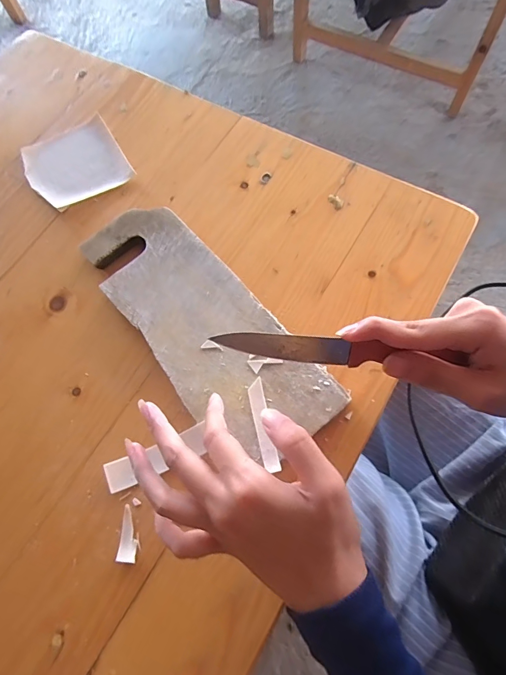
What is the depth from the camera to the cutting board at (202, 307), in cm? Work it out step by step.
Edge pixels: (112, 222), (313, 433)
Physical size across the view ≈ 24.8 cm
Apparent size = sqrt((313 - 112)^2 + (433 - 222)^2) = 291 px
Focal length ≈ 390 px
Distance from the camera = focal length * physical size / apparent size = 390 * 24.8 / 291 = 33.2 cm
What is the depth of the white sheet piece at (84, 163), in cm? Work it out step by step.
Edge pixels: (30, 187), (120, 146)
Physical size across the view ≈ 10.4 cm
Apparent size = sqrt((120 - 30)^2 + (187 - 146)^2) = 99 px
Distance from the camera = focal length * physical size / apparent size = 390 * 10.4 / 99 = 41.0 cm
